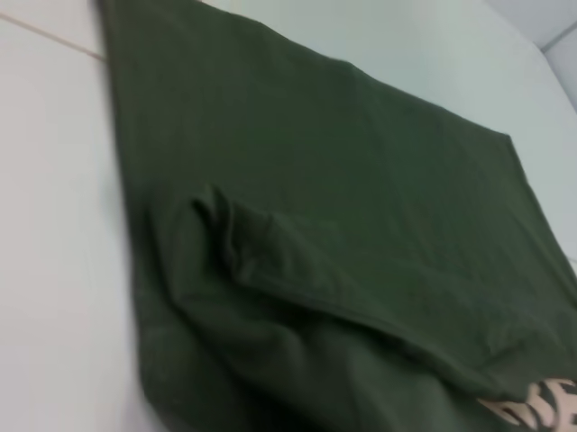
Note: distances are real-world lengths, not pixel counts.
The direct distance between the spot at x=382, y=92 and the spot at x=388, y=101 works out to 1.0 centimetres.
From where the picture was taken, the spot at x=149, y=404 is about 22.7 centimetres away.
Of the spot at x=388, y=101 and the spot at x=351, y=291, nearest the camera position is the spot at x=351, y=291.
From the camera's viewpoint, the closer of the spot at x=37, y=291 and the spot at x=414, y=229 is the spot at x=37, y=291.
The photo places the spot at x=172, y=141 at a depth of 30.9 centimetres.
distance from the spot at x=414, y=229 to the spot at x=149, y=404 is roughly 26.2 centimetres
